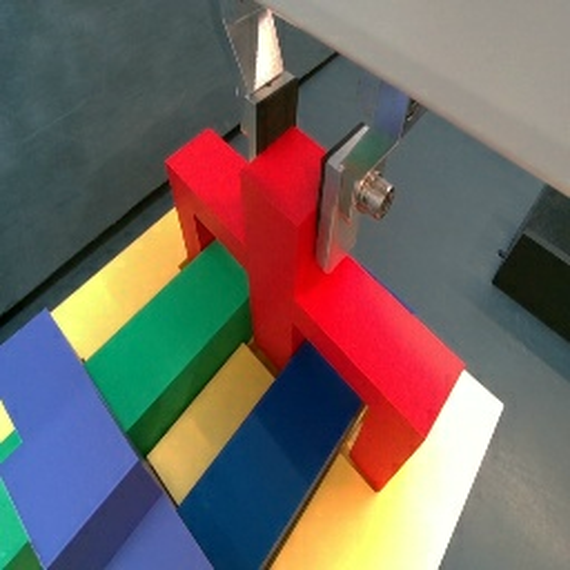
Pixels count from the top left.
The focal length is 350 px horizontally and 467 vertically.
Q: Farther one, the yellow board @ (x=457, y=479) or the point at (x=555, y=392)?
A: point at (x=555, y=392)
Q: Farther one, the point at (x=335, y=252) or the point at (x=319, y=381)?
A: point at (x=319, y=381)
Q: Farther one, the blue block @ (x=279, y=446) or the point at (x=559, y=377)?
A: point at (x=559, y=377)
